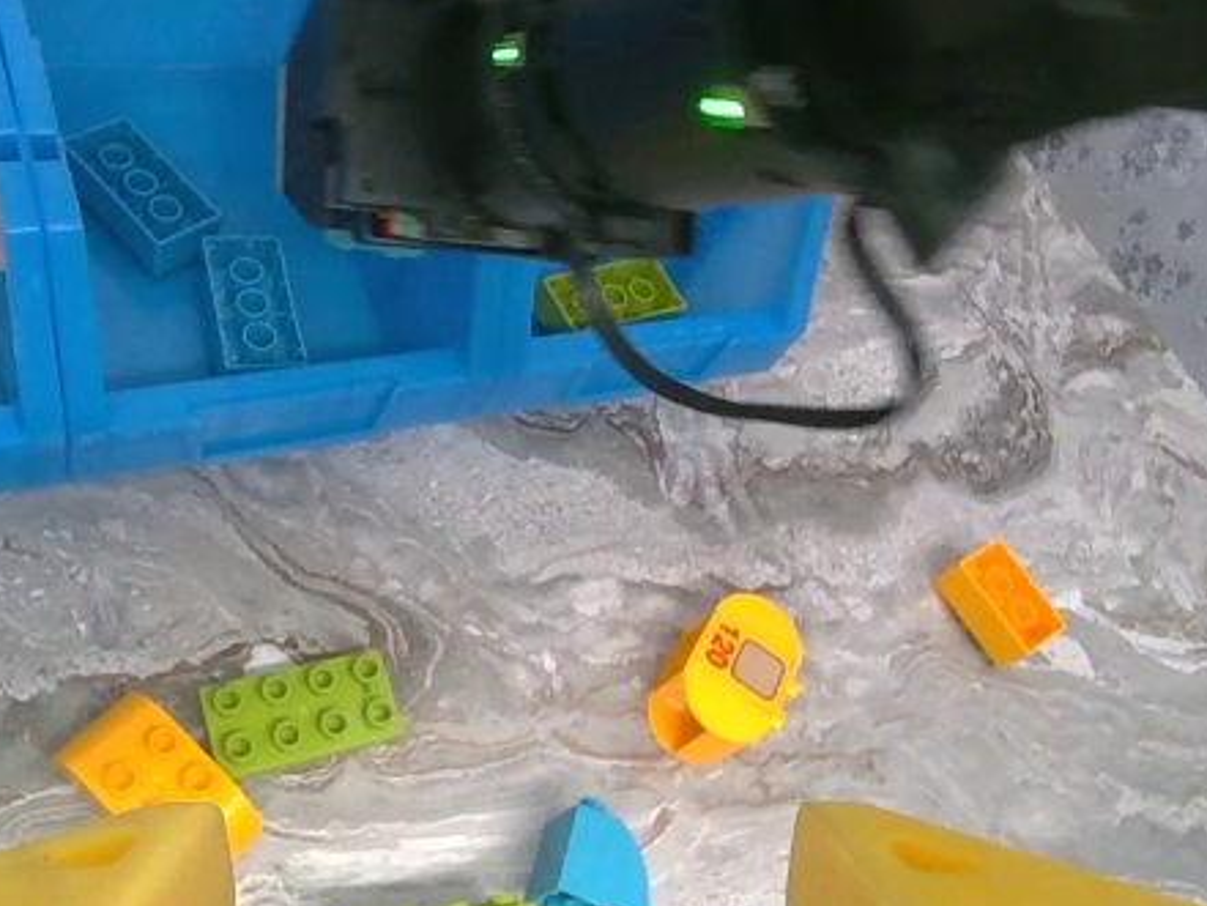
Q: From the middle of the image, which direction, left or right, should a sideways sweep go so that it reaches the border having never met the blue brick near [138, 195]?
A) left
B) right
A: B)
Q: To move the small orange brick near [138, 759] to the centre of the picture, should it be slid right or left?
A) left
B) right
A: B)
